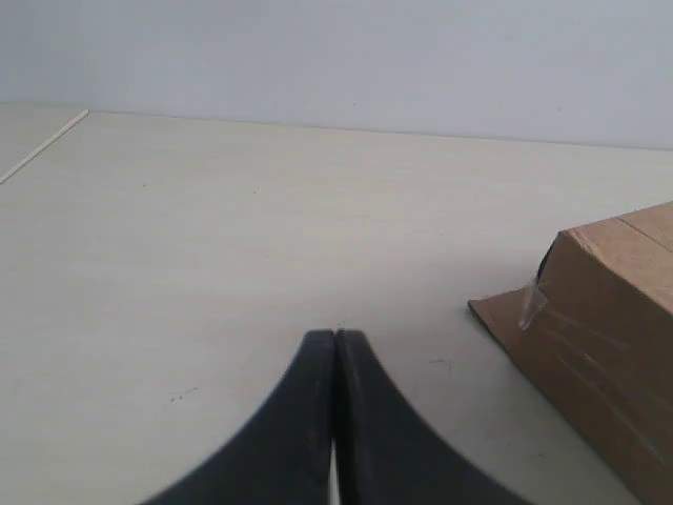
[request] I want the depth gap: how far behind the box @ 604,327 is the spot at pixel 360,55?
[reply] 33.1 cm
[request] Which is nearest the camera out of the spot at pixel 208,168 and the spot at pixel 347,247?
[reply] the spot at pixel 347,247
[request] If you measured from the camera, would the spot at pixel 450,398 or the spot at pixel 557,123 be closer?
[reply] the spot at pixel 450,398
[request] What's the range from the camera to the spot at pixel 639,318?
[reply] 25.5 cm
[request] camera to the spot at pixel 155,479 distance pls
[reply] 27.2 cm
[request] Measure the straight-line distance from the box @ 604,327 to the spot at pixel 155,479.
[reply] 24.7 cm
